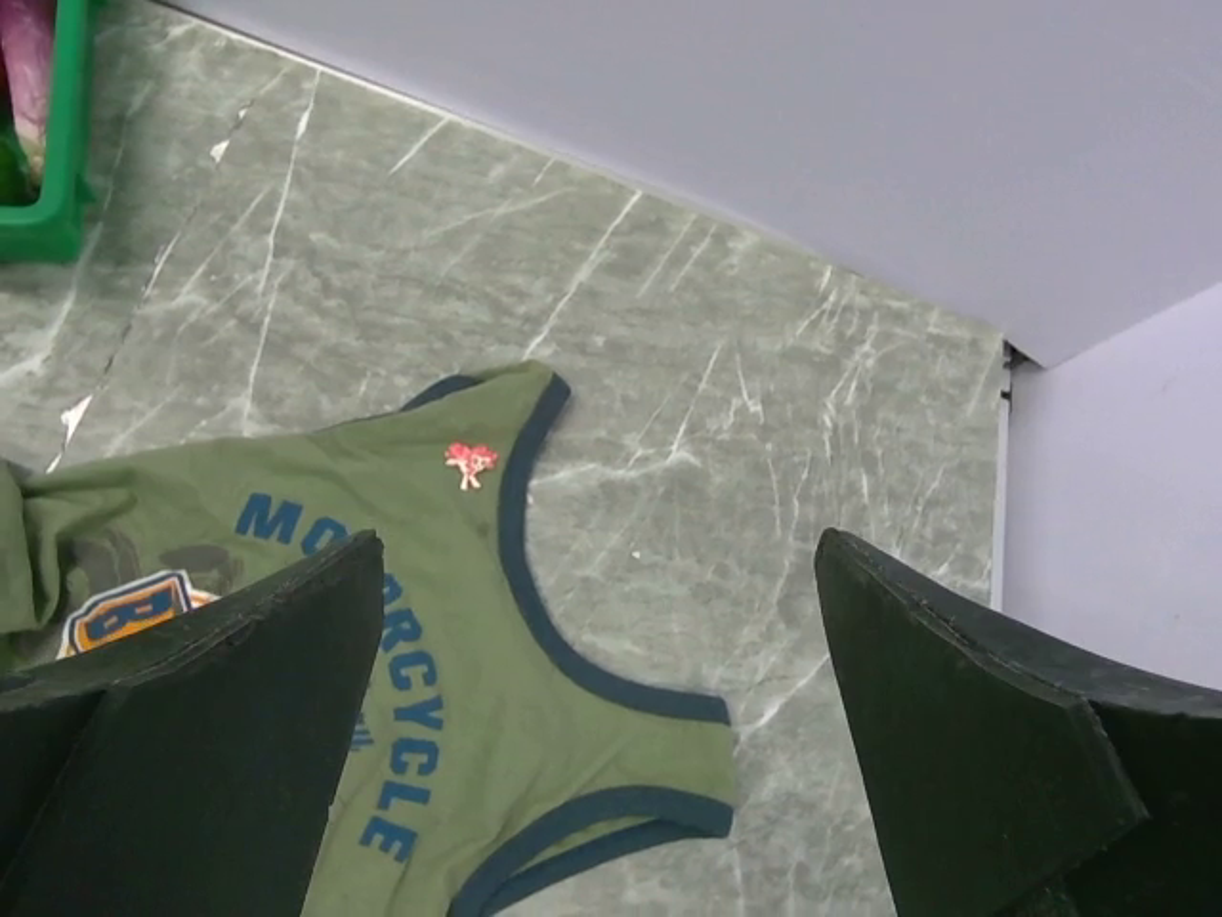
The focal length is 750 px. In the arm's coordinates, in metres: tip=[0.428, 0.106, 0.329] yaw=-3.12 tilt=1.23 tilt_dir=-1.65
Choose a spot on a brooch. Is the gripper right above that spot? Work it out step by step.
Brooch: pixel (468, 461)
Where the gripper would land: (486, 659)
Gap right in the picture ≈ -0.018 m
Gap up in the picture ≈ 0.118 m
Picture right, in the arm's axes = (cos(yaw), sin(yaw)) = (cos(-3.12), sin(-3.12)) = (-1.000, -0.022)
Picture up, in the arm's axes = (-sin(yaw), cos(yaw)) = (0.022, -1.000)
Move = gap right × picture right + gap up × picture up = -0.018 × (-1.000, -0.022) + 0.118 × (0.022, -1.000) = (0.021, -0.118) m
Target = tip + move = (0.428, 0.106) + (0.021, -0.118) = (0.449, -0.012) m
Length of the move = √(0.021² + (-0.118)²) = 0.120 m
Lined up (within 0.02 m)? 0.120 ≥ 0.02, so no
